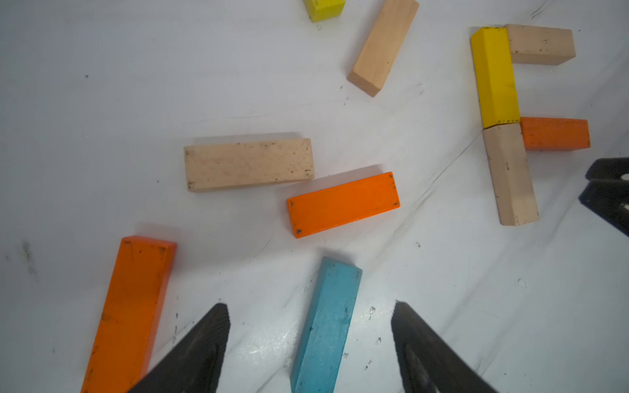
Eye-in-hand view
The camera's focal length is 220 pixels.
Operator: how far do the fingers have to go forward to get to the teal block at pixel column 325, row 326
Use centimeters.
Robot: 3.8
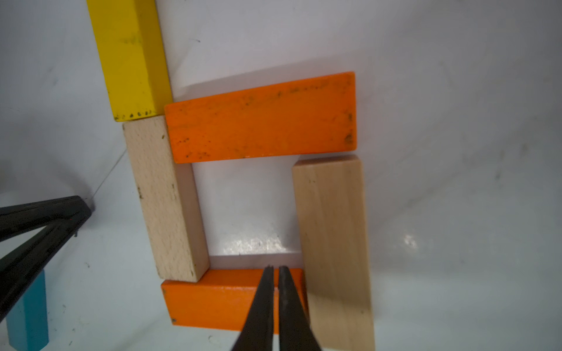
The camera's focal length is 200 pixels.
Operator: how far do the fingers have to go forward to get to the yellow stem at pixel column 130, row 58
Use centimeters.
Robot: 4.7
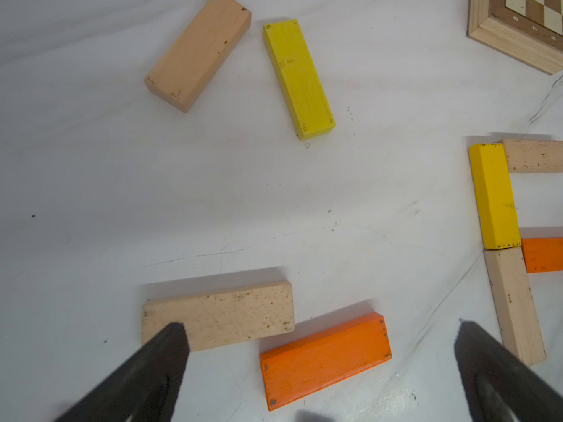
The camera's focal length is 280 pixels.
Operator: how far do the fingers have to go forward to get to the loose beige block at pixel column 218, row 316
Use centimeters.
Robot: 5.8
